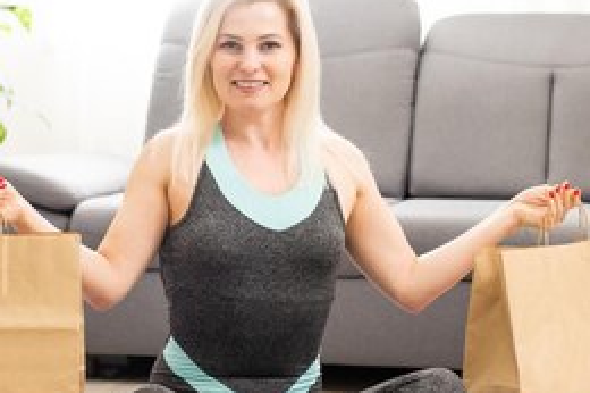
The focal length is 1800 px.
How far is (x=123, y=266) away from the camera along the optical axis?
2869 mm

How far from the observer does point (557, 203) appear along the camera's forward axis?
9.30 ft

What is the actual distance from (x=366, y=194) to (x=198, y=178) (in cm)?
30

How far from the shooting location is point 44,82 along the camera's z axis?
18.0ft

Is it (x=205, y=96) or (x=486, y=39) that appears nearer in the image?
(x=205, y=96)

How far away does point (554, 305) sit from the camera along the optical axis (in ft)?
9.45

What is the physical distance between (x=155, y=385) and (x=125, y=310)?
1.58 m

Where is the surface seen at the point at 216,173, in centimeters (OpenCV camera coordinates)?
(-13, -4, 293)

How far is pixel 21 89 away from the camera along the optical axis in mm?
5501

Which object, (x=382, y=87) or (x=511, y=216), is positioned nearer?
(x=511, y=216)

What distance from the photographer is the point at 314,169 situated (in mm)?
2951

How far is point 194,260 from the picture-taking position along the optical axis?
9.41 feet

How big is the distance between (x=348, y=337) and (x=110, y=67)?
1502 millimetres

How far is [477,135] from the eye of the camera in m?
4.80

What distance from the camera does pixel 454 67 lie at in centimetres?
491

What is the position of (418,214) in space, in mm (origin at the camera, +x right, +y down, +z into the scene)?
(291, 42, 4268)

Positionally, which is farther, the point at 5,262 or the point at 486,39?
the point at 486,39

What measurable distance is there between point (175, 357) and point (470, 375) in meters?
0.48

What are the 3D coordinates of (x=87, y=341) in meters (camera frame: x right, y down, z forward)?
(-0.51, 0.36, 4.39)

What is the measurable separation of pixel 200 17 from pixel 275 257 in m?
0.41

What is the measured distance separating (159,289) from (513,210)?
1.63 meters
